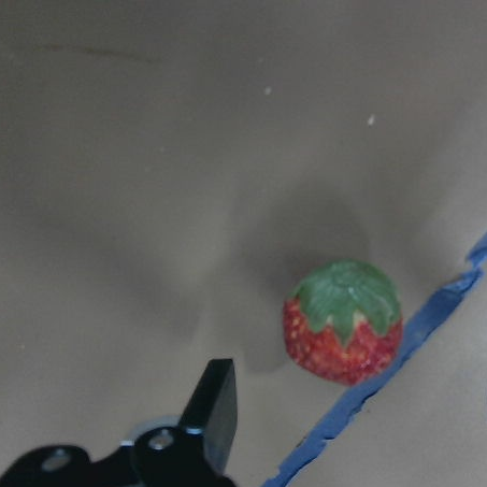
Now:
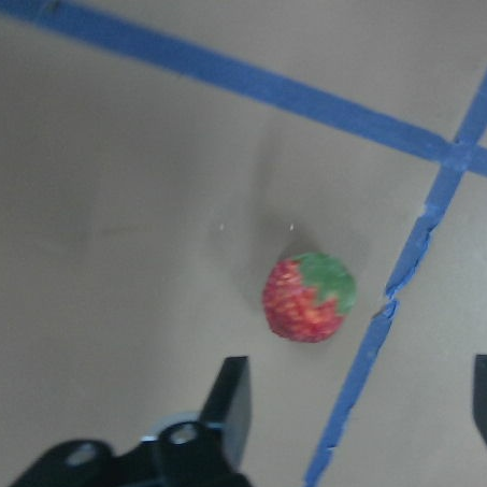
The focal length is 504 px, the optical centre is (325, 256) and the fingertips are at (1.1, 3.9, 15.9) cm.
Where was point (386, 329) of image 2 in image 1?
[451, 307]
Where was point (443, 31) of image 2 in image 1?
out of view
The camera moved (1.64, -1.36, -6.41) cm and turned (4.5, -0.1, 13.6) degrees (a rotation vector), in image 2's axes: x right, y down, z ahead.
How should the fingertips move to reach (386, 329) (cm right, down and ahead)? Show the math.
In image 1: (451, 307)
Lens distortion: small
Without the rotation = (451, 307) rotated by (-4.5, 0.1, -13.6) degrees = (466, 315)
Parallax in x = 466 - 386 = 80 px
Pixels from centre = 466 - 325 = 141 px
Depth = (focal length * move right - pixels from centre * move ahead) / parallax = (504 * 1.64 - 141 * (-6.41)) / 80 = (826.56 - (-903.81)) / 80 = 1730.37 / 80 = 21.6 cm
Right of the camera = (x - centre x) * depth / focal length = (386 - 325) * 21.6 / 504 = 2.6 cm
Down from the camera = (y - centre y) * depth / focal length = (329 - 256) * 21.6 / 504 = 3.1 cm
From the fingertips = (right, down, depth) - fingertips = (2.6, 3.1, 21.6) - (1.1, 3.9, 15.9) = (1.5, -0.8, 5.7) cm
Between the fingers? no
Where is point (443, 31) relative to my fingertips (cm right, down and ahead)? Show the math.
In image 1: out of view, so can't triangulate
Depth by eye ≈ 16.3 cm
Right of the camera = (x - centre x) * depth / focal length = (443 - 325) * 16.3 / 504 = 3.8 cm
Down from the camera = (y - centre y) * depth / focal length = (31 - 256) * 16.3 / 504 = -7.3 cm
From the fingertips = (right, down, depth) - fingertips = (3.8, -7.3, 16.3) - (1.1, 3.9, 15.9) = (2.7, -11.2, 0.4) cm
Between the fingers? no
